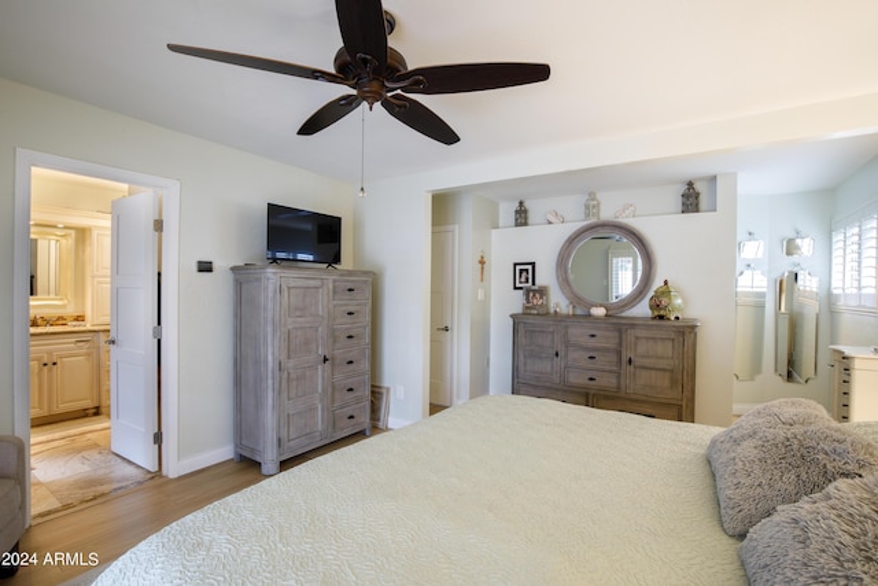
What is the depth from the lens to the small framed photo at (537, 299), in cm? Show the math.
Edges: (535, 286), (535, 313)
Actual span across the line of sight: about 29.3 cm
Span in the image = 313 - 286 = 27 px
Focal length: about 420 px
Depth = focal length * actual span / span in the image = 420 * 29.3 / 27 = 455.8 cm
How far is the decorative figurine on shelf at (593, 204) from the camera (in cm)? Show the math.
Edges: (592, 191), (591, 220)
Actual span across the line of sight: about 29.8 cm
Span in the image = sqrt((592 - 591)^2 + (220 - 191)^2) = 29 px
Depth = focal length * actual span / span in the image = 420 * 29.8 / 29 = 431.6 cm
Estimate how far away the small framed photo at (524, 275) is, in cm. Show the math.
Edges: (522, 261), (522, 289)
Actual span across the line of sight: about 31.3 cm
Span in the image = 289 - 261 = 28 px
Depth = focal length * actual span / span in the image = 420 * 31.3 / 28 = 469.5 cm
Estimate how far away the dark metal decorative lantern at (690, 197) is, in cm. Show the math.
Edges: (690, 180), (690, 213)
Actual span across the line of sight: about 30.3 cm
Span in the image = 213 - 180 = 33 px
Depth = focal length * actual span / span in the image = 420 * 30.3 / 33 = 385.6 cm
